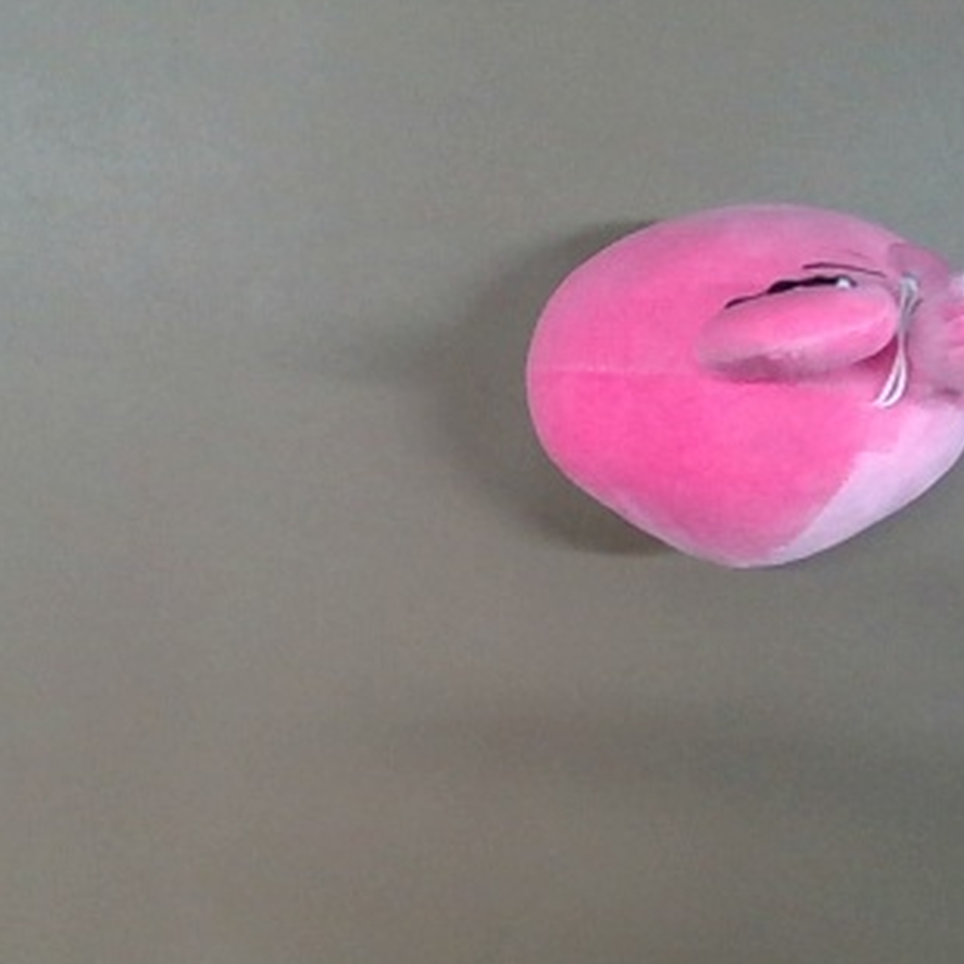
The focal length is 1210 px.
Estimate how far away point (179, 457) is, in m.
0.599
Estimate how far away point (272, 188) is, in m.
0.565
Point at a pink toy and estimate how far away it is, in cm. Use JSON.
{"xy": [759, 372], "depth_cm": 42.9}
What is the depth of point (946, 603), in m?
0.590
